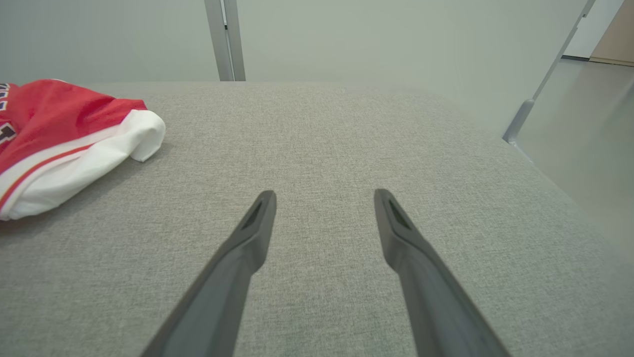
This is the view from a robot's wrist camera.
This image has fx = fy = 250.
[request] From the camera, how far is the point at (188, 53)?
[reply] 619 mm.
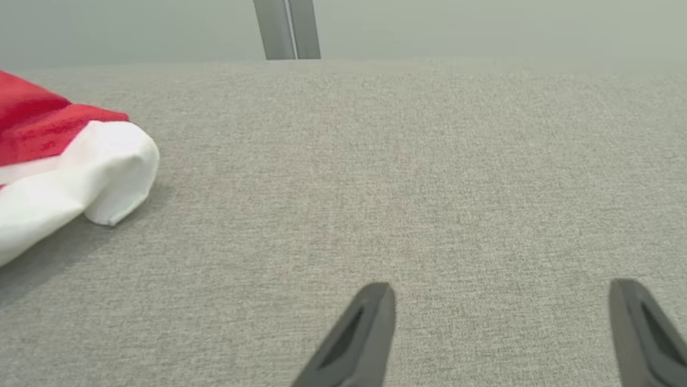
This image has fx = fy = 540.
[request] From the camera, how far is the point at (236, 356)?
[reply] 211 mm.
